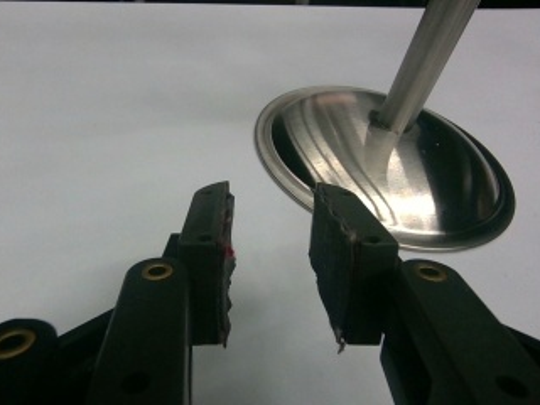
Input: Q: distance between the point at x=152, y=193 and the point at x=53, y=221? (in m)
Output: 0.043 m
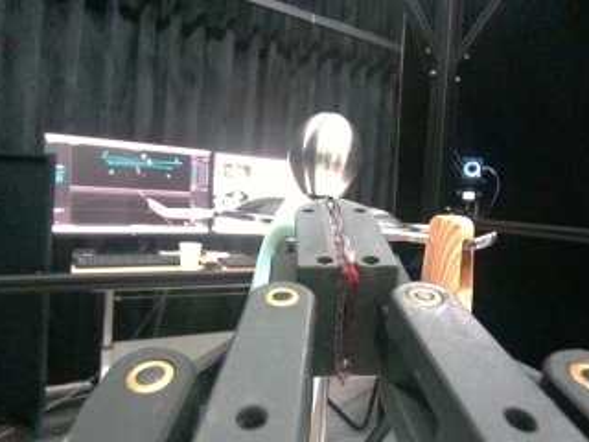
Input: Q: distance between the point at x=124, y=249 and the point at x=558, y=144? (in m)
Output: 1.569 m
